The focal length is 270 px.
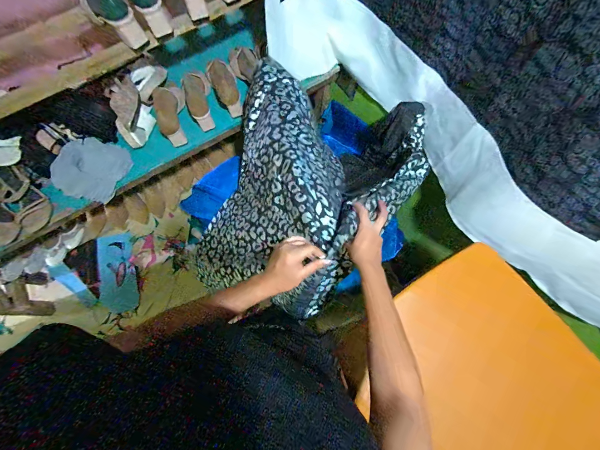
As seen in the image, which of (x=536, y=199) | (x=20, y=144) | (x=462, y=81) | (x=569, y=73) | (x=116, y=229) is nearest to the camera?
(x=569, y=73)

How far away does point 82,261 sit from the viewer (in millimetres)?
1384

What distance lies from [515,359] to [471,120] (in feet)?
3.199

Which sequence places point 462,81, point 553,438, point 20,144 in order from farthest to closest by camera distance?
point 553,438 > point 20,144 > point 462,81

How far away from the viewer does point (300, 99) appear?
28.21 inches

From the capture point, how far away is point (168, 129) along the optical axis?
81.5cm

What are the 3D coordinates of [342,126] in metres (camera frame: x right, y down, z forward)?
(0.173, -0.401, 1.102)

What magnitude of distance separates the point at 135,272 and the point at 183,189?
51.7 cm

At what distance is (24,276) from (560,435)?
2128 mm

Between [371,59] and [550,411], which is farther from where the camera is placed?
[550,411]

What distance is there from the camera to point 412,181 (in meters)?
0.677

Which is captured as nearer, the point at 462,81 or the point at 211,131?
the point at 462,81

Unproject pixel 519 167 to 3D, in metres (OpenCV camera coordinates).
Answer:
(0.439, -0.116, 0.540)

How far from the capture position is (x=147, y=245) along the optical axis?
140.1 centimetres

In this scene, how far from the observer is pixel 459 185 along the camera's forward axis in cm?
72.0

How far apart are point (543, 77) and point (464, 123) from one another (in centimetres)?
20.4

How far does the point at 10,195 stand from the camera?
786mm

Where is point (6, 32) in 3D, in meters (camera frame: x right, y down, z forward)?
(-0.705, -0.463, 0.648)

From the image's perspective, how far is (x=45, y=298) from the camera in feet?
4.371

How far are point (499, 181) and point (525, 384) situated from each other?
0.869 meters

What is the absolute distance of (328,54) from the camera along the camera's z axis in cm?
88.5

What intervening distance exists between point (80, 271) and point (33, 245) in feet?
1.179

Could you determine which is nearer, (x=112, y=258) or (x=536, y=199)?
(x=536, y=199)
